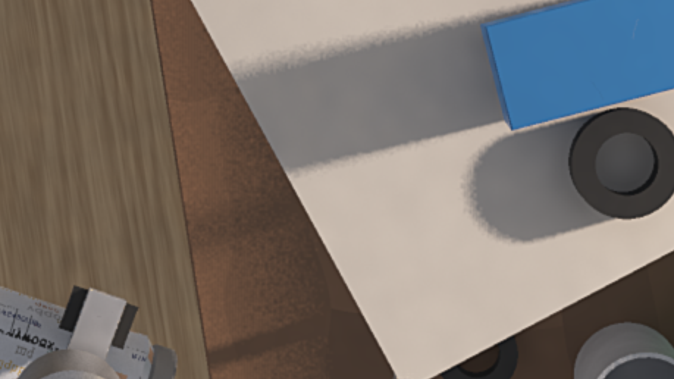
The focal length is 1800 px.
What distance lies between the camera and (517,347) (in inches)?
49.29

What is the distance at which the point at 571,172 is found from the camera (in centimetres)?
91.8

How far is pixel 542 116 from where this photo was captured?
2.824 feet

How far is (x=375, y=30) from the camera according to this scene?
3.058 ft

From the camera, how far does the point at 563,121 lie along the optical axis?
93.2cm

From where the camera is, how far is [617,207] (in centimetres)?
91.7

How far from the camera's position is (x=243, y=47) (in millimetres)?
936

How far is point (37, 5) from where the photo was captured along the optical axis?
6.623 ft
